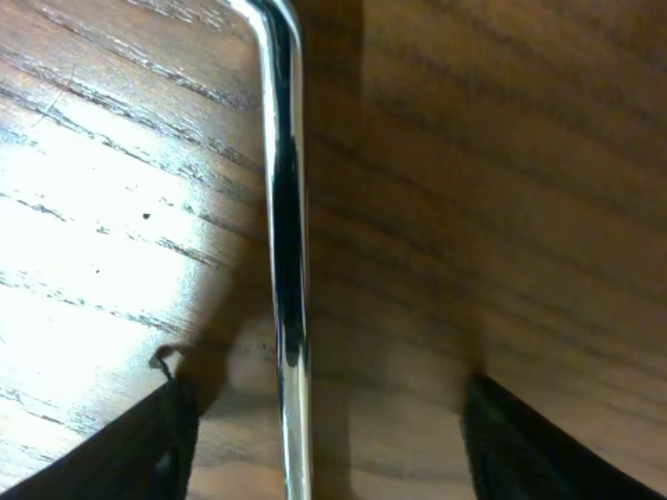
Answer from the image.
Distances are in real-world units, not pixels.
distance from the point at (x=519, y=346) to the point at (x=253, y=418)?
about 5.9 cm
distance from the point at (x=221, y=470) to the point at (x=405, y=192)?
about 8.1 cm
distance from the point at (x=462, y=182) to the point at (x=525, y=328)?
about 3.4 cm
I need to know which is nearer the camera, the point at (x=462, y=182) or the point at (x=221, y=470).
the point at (x=462, y=182)
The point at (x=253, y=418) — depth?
about 10.0 cm
